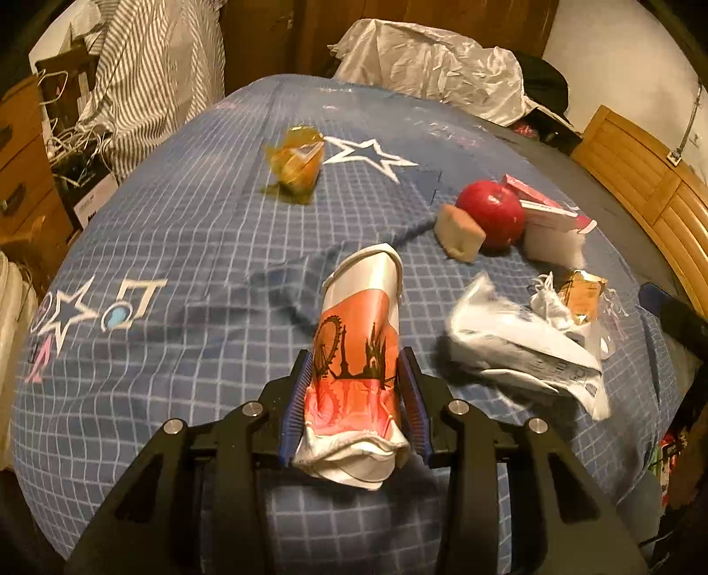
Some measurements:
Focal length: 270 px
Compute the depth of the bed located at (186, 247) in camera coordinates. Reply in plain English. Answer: Somewhere near 168 mm.
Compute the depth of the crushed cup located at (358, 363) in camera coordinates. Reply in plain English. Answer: Somewhere near 93 mm.
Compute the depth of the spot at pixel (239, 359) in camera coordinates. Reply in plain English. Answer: Somewhere near 128 mm.
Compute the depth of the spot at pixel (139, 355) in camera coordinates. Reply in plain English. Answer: Somewhere near 110 mm.
